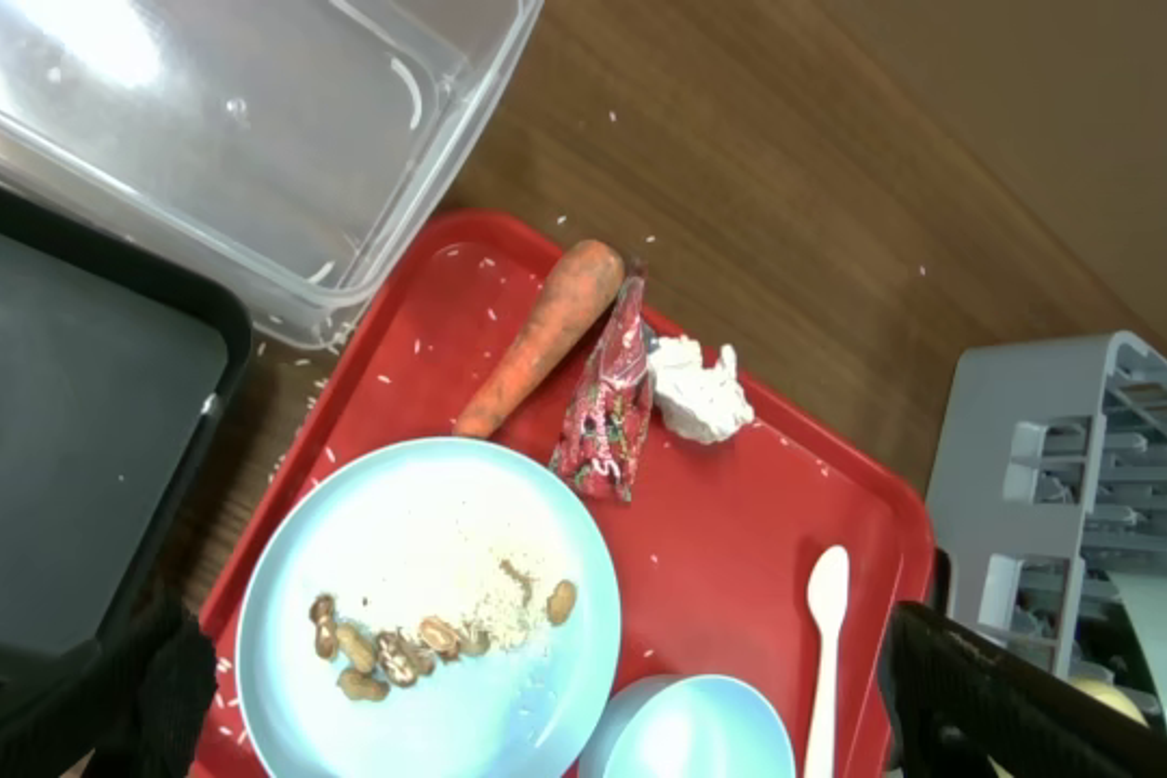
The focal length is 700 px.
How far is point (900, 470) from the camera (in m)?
0.50
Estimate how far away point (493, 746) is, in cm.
34.6
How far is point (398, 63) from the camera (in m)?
0.38
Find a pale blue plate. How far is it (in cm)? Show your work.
Pixel: (498, 716)
Opposite edges: (243, 608), (619, 608)
Size in the image = 619 - 243 = 376 px
Actual size ≈ 18.4 cm
Depth = focal length × actual size / size in the image = 700 × 18.4 / 376 = 34.3 cm
